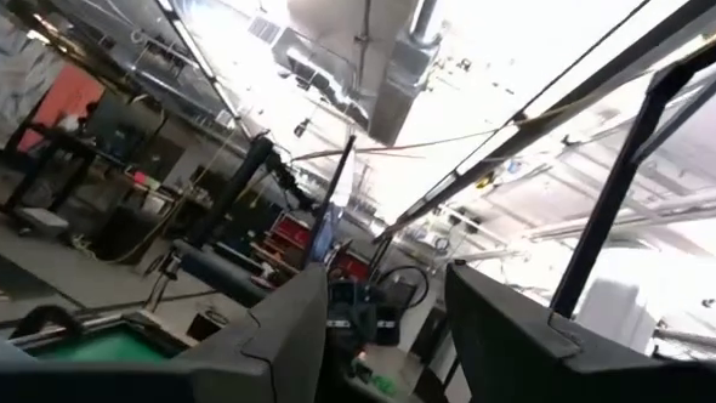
I need to know which of the surface at (x=654, y=249) and the surface at (x=61, y=50) is farther from the camera. Tell me briefly.
Answer:
The surface at (x=61, y=50), it's more distant.
What depth would a depth sensor at the camera report for the surface at (x=280, y=50)? Tell me briefly.
Answer:
About 3.73m.
Distance from camera to the surface at (x=55, y=264): does it exceed 1.6m? Write 1 for yes and 0 for no.
Answer:
1
Camera distance of the surface at (x=333, y=51)? Tell me briefly.
Answer:
About 3.80m from the camera.
